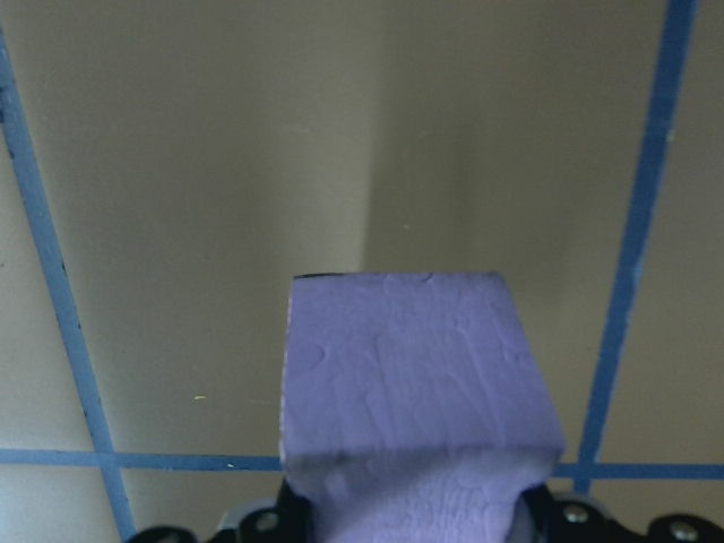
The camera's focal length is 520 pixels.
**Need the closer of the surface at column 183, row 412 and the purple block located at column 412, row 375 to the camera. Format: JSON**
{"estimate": "purple block located at column 412, row 375"}

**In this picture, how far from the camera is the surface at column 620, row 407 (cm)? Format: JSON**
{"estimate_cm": 24.1}

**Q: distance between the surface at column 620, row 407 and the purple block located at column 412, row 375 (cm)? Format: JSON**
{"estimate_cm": 16.4}

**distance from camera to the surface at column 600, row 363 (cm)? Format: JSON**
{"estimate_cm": 23.1}

